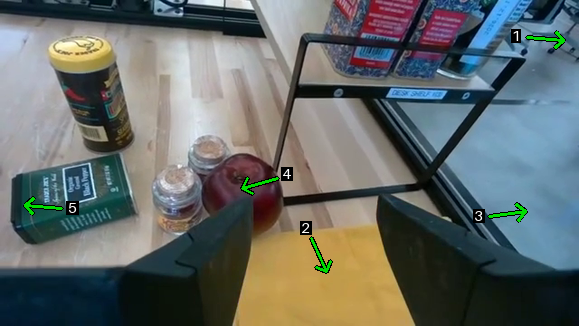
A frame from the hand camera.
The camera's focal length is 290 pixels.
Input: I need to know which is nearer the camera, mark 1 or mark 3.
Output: Mark 3.
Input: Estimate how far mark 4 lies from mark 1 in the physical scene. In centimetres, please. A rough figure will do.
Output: Approximately 506 centimetres.
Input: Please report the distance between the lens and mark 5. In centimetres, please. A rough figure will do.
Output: Approximately 23 centimetres.
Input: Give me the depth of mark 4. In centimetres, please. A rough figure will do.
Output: Approximately 23 centimetres.
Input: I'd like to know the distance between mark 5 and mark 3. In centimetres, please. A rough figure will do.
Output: Approximately 200 centimetres.
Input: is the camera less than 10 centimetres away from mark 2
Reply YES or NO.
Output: NO.
